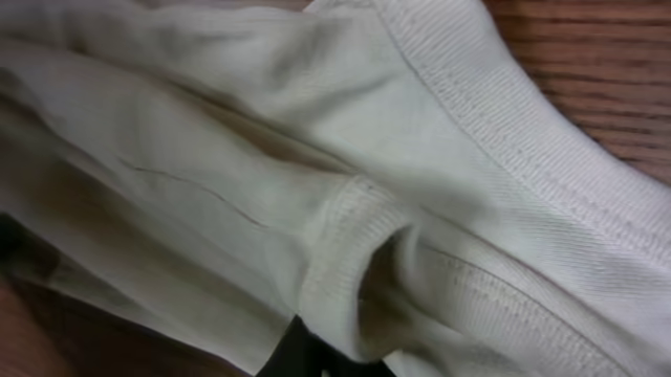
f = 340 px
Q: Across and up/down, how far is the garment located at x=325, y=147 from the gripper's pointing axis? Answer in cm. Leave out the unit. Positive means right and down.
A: -0.2, -4.4
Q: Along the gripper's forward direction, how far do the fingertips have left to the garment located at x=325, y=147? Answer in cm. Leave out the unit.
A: 1.3
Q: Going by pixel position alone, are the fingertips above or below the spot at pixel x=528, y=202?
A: below
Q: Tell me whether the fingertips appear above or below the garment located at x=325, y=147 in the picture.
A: below
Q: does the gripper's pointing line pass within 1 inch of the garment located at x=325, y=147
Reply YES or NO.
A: NO
